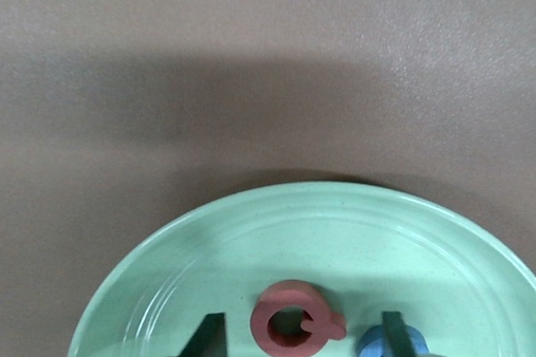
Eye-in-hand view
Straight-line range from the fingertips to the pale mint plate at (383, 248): 4.6 centimeters.
